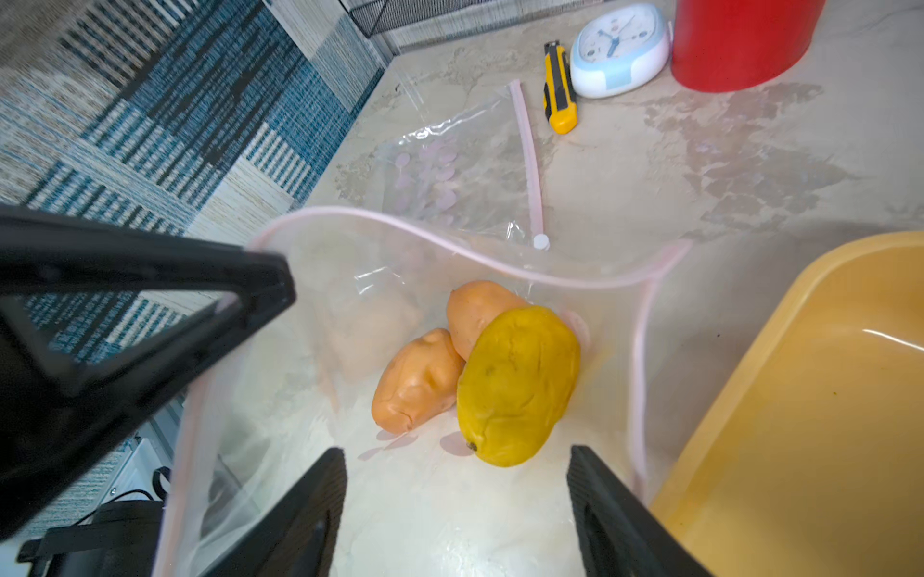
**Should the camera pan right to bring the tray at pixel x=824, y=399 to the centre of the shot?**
yes

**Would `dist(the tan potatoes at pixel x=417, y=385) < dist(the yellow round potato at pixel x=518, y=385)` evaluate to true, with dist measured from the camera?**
no

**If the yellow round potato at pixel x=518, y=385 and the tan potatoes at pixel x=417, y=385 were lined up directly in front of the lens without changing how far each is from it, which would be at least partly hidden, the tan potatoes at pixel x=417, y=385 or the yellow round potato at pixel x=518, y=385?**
the tan potatoes

